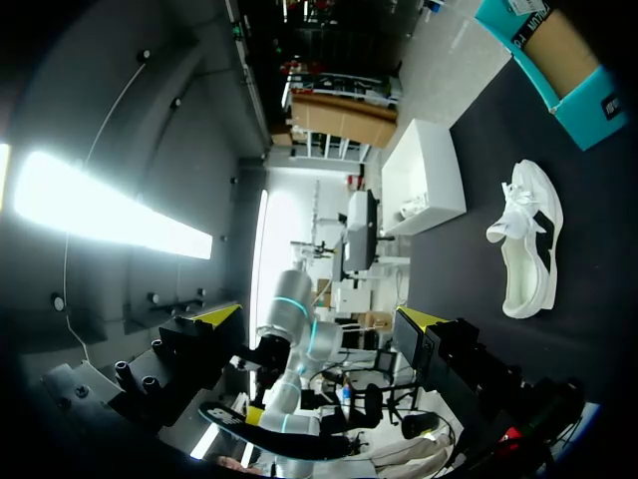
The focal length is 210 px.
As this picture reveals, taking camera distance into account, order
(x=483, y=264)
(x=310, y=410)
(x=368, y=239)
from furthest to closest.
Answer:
(x=310, y=410), (x=368, y=239), (x=483, y=264)

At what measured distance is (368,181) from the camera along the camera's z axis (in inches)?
190.72

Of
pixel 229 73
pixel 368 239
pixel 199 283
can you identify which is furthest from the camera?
pixel 199 283

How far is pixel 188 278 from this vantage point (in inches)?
125.68

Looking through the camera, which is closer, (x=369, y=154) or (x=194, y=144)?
(x=194, y=144)

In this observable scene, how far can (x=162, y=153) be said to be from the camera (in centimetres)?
223.0

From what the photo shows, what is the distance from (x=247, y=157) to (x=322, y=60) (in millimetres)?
3254

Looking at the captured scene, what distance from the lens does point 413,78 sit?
2192mm

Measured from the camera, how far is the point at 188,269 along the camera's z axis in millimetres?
3215

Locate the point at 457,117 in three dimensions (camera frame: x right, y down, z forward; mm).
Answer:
(1272, -1101, 1438)

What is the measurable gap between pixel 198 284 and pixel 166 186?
198.9 centimetres

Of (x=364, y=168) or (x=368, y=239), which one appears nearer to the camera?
(x=368, y=239)

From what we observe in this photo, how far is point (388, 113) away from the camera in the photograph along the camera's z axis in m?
3.002

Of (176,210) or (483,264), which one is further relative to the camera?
(176,210)

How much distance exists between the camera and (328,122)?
3359 millimetres

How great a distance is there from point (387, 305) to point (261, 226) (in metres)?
3.450

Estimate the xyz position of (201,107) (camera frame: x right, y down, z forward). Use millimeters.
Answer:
(-2141, -2306, 2847)

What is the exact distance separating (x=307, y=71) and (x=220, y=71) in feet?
4.911

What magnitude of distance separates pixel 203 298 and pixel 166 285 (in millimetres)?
1224

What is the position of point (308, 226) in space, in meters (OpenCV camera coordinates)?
(-0.296, -0.227, 5.109)

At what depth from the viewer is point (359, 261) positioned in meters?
1.923

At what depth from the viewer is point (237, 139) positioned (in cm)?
439.7

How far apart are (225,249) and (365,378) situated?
4.170 meters
